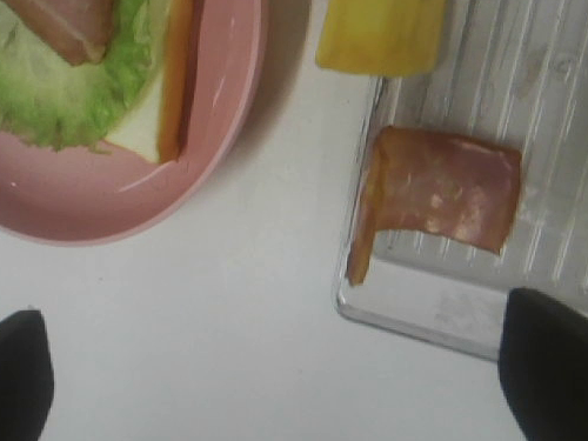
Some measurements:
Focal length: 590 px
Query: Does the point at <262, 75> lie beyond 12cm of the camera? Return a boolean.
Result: true
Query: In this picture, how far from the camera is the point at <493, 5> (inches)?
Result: 9.0in
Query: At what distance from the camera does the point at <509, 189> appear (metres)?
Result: 0.232m
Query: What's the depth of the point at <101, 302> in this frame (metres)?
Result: 0.312m
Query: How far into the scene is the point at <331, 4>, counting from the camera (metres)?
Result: 0.174m
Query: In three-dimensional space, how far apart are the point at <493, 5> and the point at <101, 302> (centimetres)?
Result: 23.5cm
